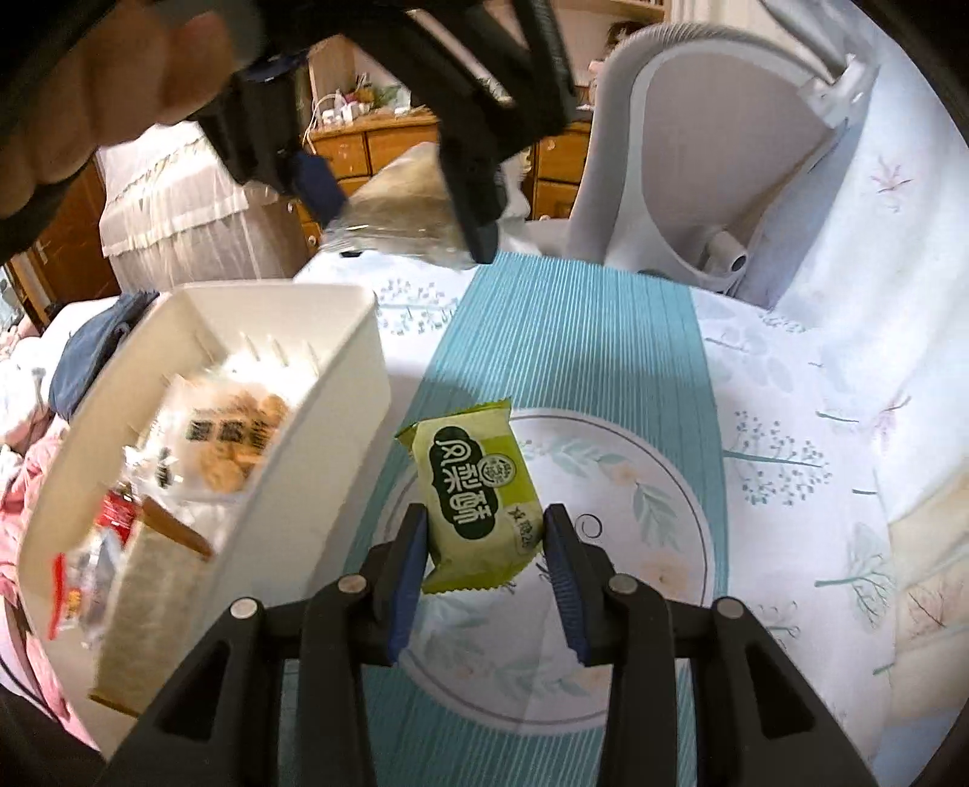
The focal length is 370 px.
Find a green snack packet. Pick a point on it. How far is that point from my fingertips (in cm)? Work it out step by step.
Where the fingertips would meet: pixel (489, 519), depth ≈ 12.9 cm
Green snack packet: pixel (479, 497), depth ≈ 12.4 cm
Forward = object depth - fingertip depth = 12.4 - 12.9 = -0.5 cm
Right of the fingertips ≈ -0.3 cm
Down from the fingertips ≈ -0.9 cm
Distance = √(forward² + right² + down²) = √((-0.5)² + (-0.3)² + (-0.9)²) = 1.1 cm
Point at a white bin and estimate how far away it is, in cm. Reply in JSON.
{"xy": [340, 424], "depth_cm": 18.6}
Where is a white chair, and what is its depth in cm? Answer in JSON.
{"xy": [697, 158], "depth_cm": 31.4}
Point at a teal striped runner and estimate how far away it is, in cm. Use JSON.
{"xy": [576, 352], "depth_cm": 28.9}
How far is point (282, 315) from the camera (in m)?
0.237
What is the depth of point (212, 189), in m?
0.861
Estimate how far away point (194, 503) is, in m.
0.164
